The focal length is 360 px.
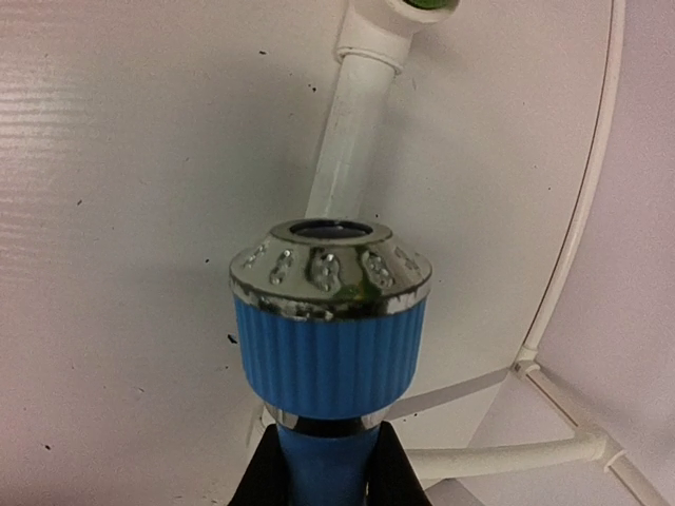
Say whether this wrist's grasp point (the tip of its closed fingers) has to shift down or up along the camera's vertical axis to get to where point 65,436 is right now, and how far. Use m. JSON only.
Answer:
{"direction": "down", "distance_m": 0.055}

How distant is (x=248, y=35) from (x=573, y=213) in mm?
430

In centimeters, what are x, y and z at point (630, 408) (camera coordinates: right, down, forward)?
(39.3, 20.2, 33.1)

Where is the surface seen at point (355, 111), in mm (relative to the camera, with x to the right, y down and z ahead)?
(12, -64, 153)

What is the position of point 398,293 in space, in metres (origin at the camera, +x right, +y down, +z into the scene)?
(0.012, 0.007, 0.063)

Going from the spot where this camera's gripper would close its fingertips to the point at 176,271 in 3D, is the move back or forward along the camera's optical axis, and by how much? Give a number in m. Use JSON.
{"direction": "forward", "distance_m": 0.068}

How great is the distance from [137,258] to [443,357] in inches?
10.98

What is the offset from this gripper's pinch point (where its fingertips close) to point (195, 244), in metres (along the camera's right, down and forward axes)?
(-0.065, -0.056, 0.069)

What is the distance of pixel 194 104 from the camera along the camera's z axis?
13.9 centimetres

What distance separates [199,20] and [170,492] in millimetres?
293

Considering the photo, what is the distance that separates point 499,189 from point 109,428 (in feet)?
1.079

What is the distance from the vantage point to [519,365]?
443mm

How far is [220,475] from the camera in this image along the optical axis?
0.229 m

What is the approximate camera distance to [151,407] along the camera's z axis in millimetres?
179

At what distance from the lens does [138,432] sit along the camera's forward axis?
0.591 feet

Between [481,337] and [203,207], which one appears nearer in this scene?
[203,207]

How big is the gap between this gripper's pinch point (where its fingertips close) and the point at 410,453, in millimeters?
183

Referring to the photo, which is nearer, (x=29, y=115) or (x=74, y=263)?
(x=29, y=115)

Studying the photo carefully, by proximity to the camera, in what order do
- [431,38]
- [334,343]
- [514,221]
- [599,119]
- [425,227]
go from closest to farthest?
[334,343]
[431,38]
[425,227]
[514,221]
[599,119]

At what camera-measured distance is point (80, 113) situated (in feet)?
0.376

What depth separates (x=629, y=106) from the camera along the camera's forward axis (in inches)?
13.77

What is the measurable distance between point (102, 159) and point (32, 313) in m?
0.080

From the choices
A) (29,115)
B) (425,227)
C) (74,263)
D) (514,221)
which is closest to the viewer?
(29,115)

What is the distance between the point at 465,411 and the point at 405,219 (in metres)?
0.317

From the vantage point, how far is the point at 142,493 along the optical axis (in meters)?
0.197

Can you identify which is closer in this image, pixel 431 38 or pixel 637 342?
pixel 431 38

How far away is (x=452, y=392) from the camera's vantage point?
369 millimetres
